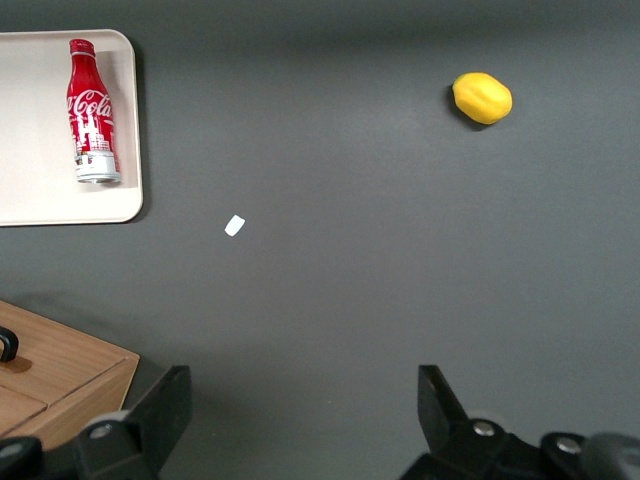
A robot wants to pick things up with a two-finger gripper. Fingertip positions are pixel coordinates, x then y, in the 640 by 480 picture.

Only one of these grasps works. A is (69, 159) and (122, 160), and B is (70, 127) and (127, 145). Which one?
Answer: B

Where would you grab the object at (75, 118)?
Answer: [[65, 119], [128, 113]]

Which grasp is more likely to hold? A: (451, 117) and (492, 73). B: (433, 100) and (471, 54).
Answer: A

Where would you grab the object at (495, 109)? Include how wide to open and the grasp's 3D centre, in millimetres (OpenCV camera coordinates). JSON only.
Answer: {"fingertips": [[461, 126], [495, 76]], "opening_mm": 82, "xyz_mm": [210, -189, 521]}

